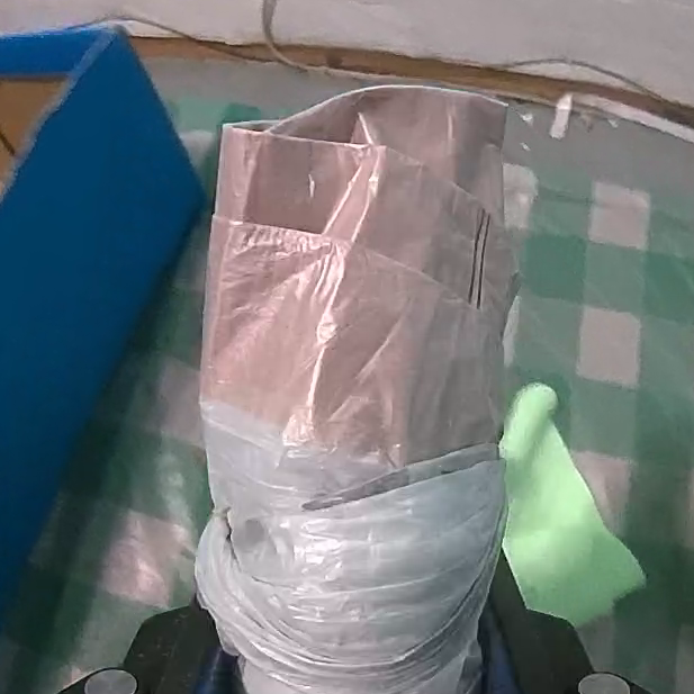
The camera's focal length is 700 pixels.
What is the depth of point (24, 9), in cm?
94.3
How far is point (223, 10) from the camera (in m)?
0.881
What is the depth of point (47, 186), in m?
0.226
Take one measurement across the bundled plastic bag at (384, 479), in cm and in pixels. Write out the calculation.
Actual size ≈ 3.8 cm
Edge pixels: (208, 471), (503, 485)
Size in pixels = √((503 - 208)² + (485 - 471)²) = 295 px
